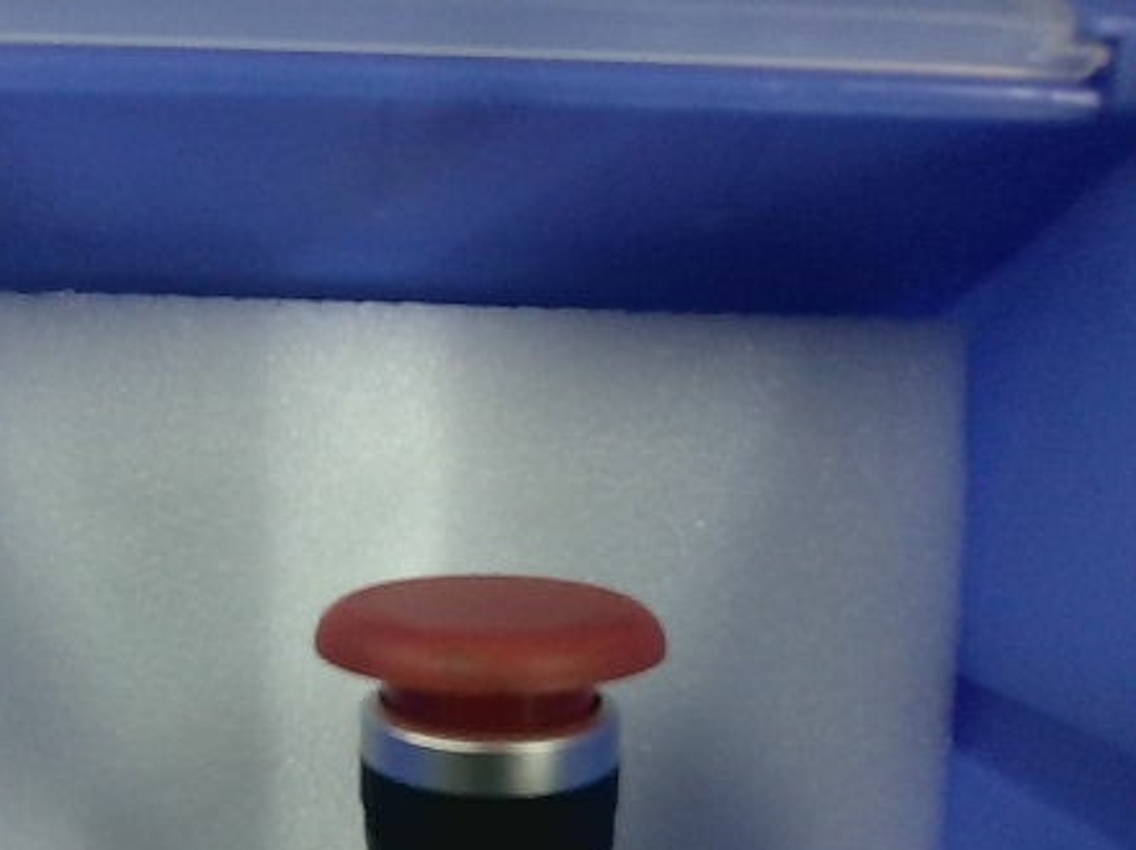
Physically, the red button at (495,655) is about 4 centimetres in length.
